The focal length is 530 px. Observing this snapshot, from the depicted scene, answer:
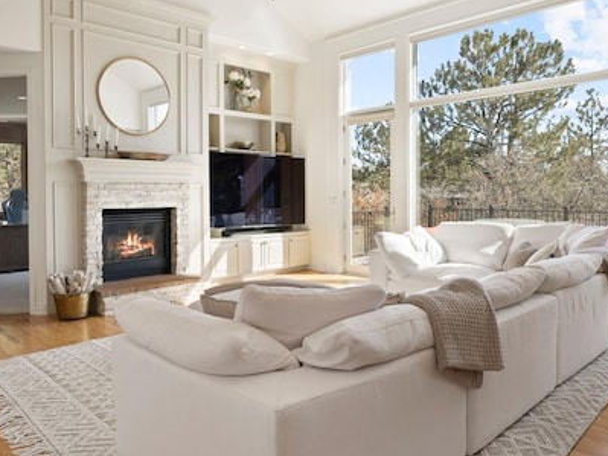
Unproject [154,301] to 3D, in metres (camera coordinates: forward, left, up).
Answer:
(2.16, 0.61, -0.30)

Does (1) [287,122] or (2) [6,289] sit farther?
(1) [287,122]

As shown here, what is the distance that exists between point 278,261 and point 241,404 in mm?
5762

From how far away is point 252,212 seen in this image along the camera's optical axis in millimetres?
6997

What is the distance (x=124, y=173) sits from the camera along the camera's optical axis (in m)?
5.24

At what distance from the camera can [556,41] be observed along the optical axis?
535 centimetres

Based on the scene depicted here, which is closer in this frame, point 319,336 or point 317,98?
point 319,336

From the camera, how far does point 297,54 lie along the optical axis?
731 cm

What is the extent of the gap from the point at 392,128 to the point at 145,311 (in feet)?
17.1

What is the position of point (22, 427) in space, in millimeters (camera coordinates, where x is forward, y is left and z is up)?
(2618, 1387, -976)

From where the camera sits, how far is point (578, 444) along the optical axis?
2474mm

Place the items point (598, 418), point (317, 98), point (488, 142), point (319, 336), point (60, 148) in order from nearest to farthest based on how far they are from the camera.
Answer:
1. point (319, 336)
2. point (598, 418)
3. point (60, 148)
4. point (488, 142)
5. point (317, 98)

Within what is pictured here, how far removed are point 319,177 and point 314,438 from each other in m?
6.10

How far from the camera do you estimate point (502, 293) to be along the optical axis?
2.53 m

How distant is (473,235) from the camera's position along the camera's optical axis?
523 centimetres

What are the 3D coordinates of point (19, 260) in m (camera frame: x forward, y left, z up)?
(7.54, 4.11, -0.45)

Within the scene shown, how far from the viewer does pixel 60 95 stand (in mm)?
4954

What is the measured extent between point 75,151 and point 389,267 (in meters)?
3.24

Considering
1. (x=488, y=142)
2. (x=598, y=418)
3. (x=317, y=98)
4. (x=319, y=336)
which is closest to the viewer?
(x=319, y=336)

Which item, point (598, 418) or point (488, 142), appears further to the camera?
point (488, 142)

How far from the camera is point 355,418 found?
1645 millimetres

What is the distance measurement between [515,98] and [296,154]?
314 cm

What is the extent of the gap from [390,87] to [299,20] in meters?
1.58
